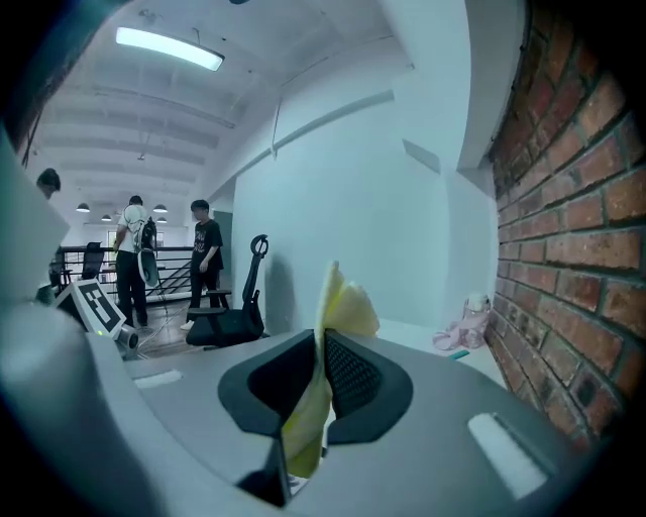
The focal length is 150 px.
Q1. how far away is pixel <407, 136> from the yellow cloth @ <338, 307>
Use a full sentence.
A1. Going straight from the yellow cloth @ <338, 307> to pixel <407, 136> covers 89.2 cm.

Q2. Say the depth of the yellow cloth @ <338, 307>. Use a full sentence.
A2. The distance between the lens and the yellow cloth @ <338, 307> is 11.3 cm.

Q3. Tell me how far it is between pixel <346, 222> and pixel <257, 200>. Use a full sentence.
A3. The segment joining pixel <346, 222> and pixel <257, 200> has a length of 115.0 cm.

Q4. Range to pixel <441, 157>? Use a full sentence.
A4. The depth of pixel <441, 157> is 50.0 cm.

